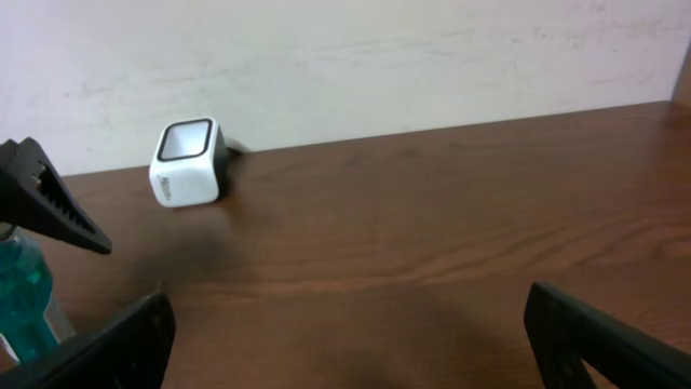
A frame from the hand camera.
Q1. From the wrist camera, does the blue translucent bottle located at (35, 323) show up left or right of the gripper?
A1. Left

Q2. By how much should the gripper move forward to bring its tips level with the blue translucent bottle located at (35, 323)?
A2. 0.090 m

